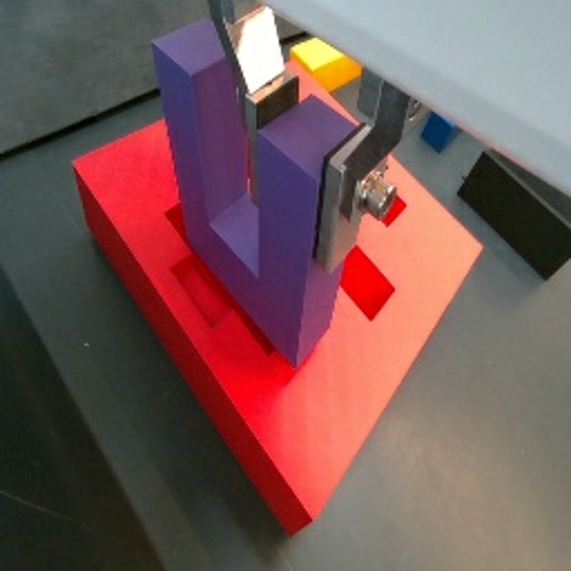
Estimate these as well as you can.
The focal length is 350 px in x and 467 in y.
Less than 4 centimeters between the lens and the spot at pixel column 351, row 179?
no
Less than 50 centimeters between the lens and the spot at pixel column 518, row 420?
yes
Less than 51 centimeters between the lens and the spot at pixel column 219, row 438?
yes
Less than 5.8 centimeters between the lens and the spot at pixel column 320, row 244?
no
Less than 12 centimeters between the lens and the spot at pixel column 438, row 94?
yes
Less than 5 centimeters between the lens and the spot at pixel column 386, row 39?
no
